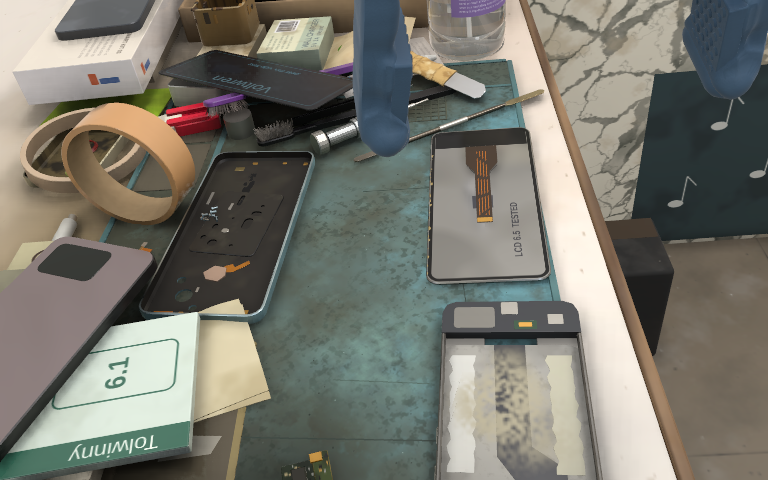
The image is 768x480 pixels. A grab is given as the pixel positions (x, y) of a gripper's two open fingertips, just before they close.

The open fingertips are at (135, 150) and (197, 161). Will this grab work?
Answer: No

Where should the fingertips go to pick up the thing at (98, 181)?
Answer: [[148, 179], [181, 134]]

